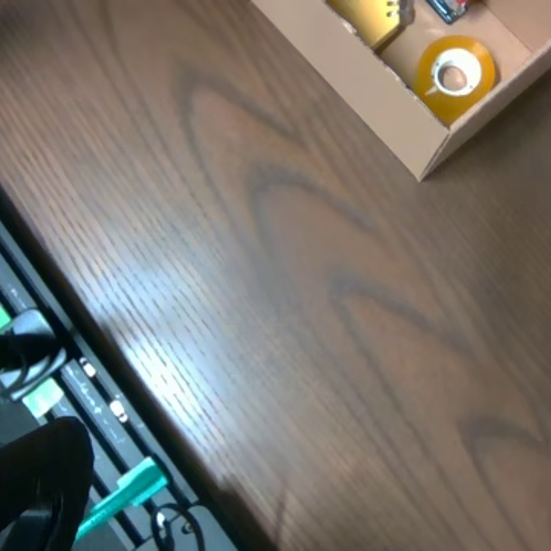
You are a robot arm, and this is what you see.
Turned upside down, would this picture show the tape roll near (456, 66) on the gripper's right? no
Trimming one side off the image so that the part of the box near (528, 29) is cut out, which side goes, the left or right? right
